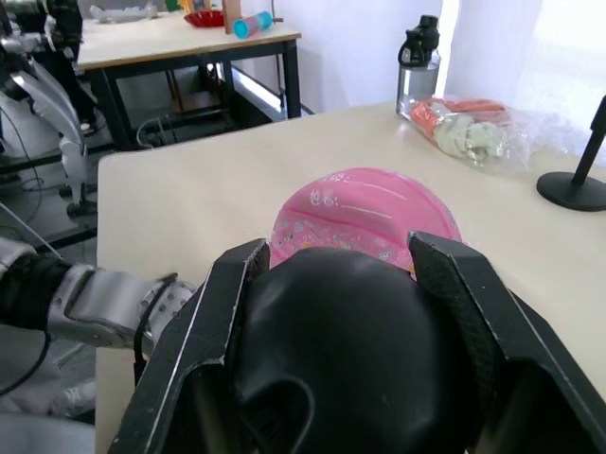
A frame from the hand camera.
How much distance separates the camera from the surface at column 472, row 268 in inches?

It's about 2.7 inches away.

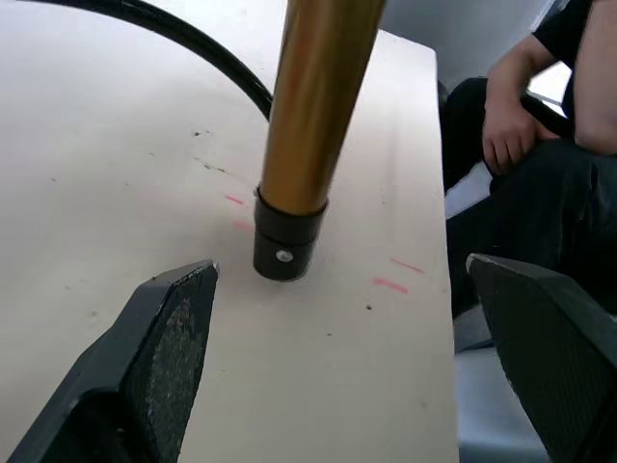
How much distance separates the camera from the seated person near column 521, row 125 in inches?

It's about 27.7 inches away.

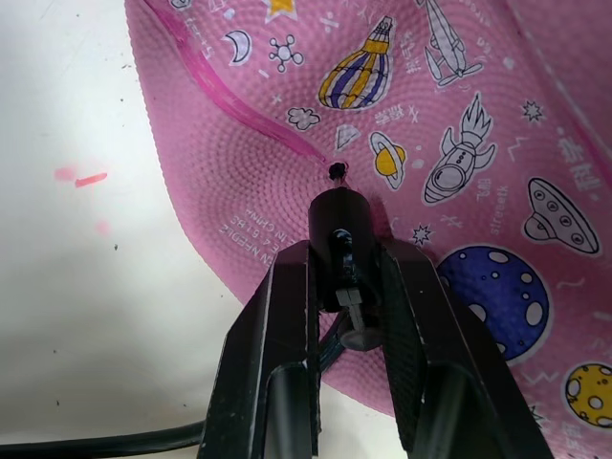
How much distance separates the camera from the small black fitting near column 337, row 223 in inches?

It's about 3.6 inches away.

